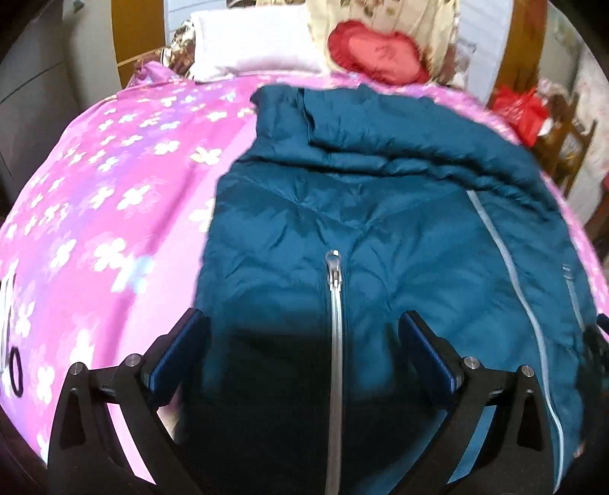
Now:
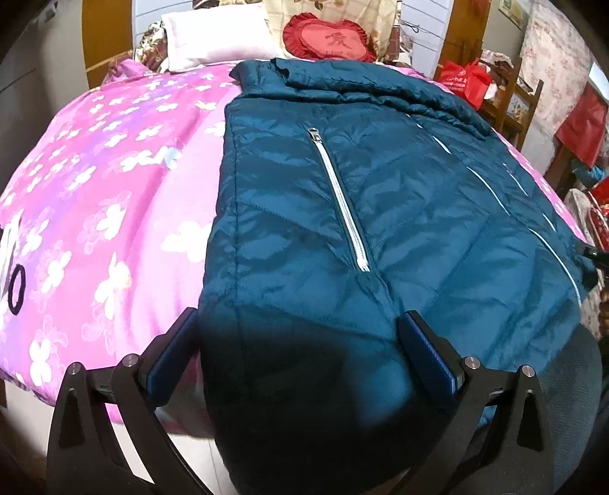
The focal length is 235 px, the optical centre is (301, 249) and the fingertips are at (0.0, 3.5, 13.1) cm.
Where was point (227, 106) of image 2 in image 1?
[221, 179]
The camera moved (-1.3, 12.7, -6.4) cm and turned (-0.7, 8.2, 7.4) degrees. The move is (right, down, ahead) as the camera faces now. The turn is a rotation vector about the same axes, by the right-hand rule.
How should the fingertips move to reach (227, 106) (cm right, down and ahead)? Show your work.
Same point in image 1: (221, 179)
Lens distortion: too large to triangulate
Depth by eye ≈ 24.3 cm
Right of the camera ≈ -9.3 cm
Down from the camera ≈ -17.9 cm
Offset = (right, down, depth) - fingertips = (-9.3, -17.9, 24.3) - (0.0, 3.5, 13.1) = (-9.3, -21.4, 11.2) cm
Between the fingers? no
